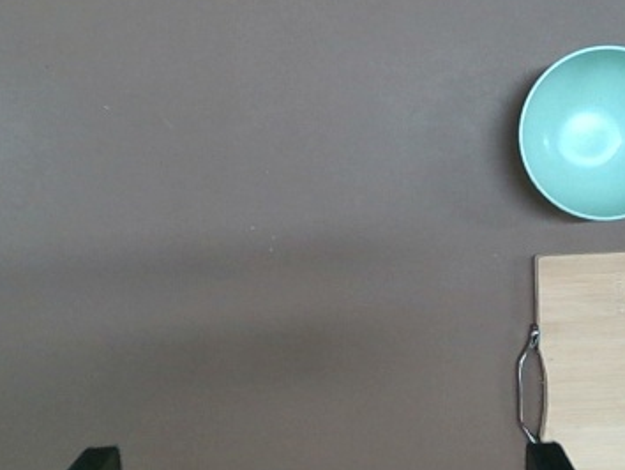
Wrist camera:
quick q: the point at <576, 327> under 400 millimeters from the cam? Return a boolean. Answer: False
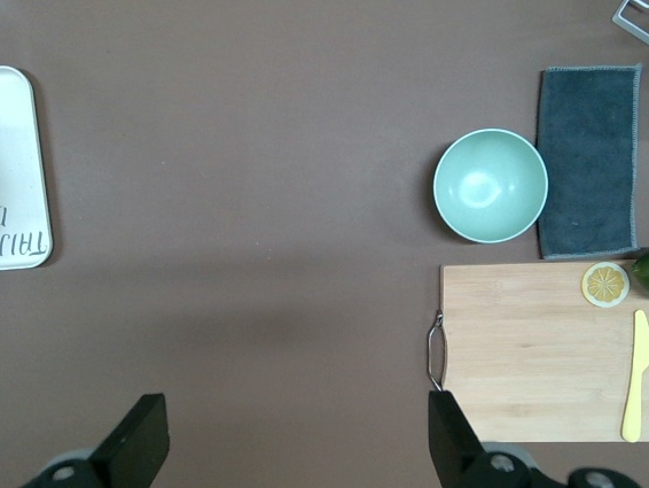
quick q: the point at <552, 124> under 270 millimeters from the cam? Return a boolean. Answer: False
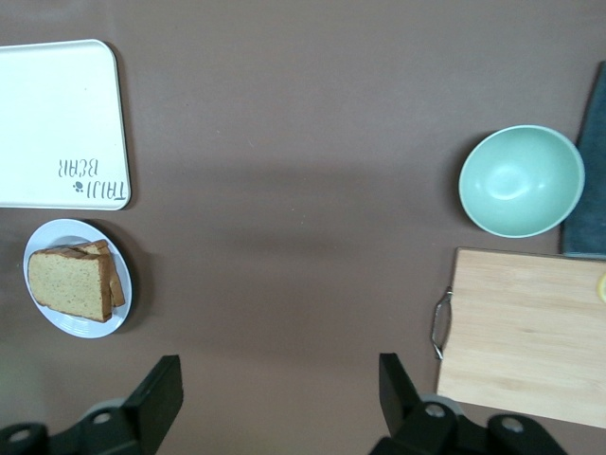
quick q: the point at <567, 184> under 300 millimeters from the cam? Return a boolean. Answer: False
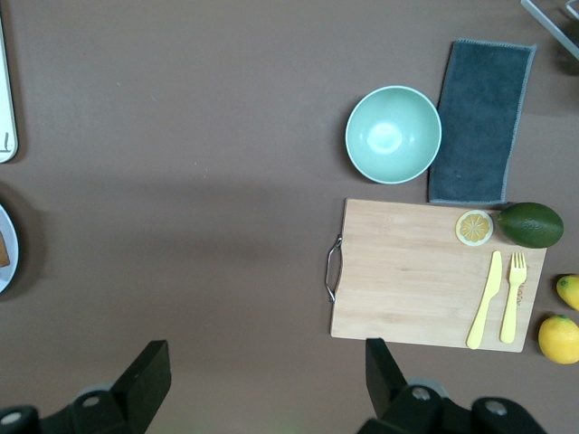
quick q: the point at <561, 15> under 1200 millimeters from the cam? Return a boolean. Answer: True
